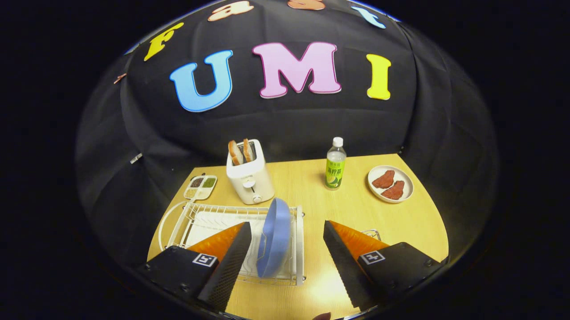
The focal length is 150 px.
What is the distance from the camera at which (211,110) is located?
1.746 ft

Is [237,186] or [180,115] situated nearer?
[237,186]

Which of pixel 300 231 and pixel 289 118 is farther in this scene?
pixel 289 118

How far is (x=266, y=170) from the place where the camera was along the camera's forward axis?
0.414 m

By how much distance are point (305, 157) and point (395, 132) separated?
581 mm

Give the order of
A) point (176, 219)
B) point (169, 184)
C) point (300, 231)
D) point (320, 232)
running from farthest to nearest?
point (169, 184) > point (176, 219) > point (320, 232) > point (300, 231)

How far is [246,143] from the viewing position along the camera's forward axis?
0.469 meters

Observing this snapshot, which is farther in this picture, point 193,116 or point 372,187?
point 193,116

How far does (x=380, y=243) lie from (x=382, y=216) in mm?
373

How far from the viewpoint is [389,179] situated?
18.20 inches

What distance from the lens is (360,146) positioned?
0.716 m

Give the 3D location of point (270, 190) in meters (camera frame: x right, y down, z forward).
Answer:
(-0.060, 0.091, 0.450)

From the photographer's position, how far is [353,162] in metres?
0.607

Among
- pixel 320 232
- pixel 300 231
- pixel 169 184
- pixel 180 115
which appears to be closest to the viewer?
pixel 300 231

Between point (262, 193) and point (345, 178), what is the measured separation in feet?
1.034

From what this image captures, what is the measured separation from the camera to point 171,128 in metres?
0.548

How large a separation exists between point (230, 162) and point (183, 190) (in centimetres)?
37.4

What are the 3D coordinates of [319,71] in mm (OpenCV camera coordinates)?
(121, -431, 457)

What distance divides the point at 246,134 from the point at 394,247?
665 millimetres

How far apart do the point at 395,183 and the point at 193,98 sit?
36.42 inches

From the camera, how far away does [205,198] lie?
0.492m

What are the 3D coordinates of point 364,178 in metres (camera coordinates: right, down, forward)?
(0.294, 0.058, 0.511)

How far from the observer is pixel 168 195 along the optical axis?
0.644m
